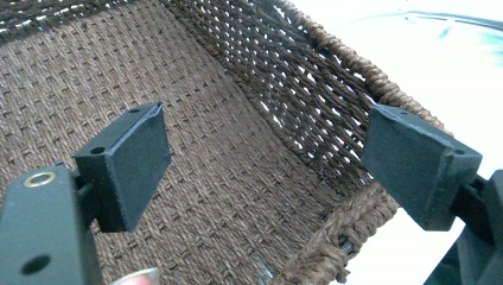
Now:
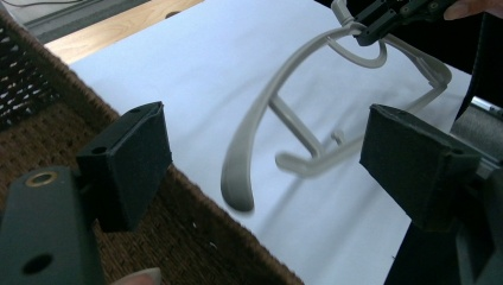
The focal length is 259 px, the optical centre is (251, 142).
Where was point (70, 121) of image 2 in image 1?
[161, 13]
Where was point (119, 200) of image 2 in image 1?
on the gripper
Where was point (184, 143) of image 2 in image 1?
hidden
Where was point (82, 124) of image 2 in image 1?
[172, 17]
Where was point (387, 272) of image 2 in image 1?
hidden
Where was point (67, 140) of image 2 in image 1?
[157, 28]
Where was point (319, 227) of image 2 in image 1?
hidden
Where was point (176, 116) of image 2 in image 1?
hidden
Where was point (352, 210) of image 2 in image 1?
hidden
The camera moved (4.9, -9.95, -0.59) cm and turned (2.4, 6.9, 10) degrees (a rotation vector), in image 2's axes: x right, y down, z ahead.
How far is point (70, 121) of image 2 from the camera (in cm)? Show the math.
Match in image 1: (161, 13)
Lens distortion: small
Without the rotation = (161, 13) rotated by (-2.4, -6.9, -10) degrees = (105, 40)
Shift in y = 40 − 121 = -81 px
Pixels from centre = 40 − 142 = -102 px
Depth = (focal length × move down − pixels from centre × move ahead) / shift = (259 × (-9.95) − (-102) × (-0.59)) / (-81) = (-2577.05 − 60.18) / (-81) = -2637.23 / (-81) = 32.6 cm
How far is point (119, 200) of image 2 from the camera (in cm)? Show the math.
Match in image 1: it moves with the camera, so can't triangulate
Depth ≈ 7.2 cm
